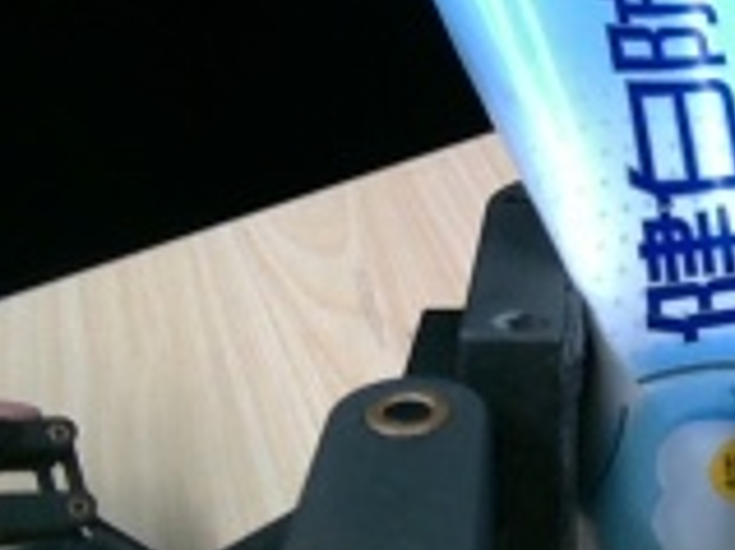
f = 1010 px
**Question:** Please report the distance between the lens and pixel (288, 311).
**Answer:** 0.418m

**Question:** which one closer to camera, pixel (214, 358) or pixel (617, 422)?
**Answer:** pixel (617, 422)

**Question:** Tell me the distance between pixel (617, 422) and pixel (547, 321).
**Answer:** 0.013m

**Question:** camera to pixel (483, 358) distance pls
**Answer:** 0.075m

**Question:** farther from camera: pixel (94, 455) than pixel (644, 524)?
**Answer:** yes

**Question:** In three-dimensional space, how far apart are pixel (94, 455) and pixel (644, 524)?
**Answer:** 0.328m

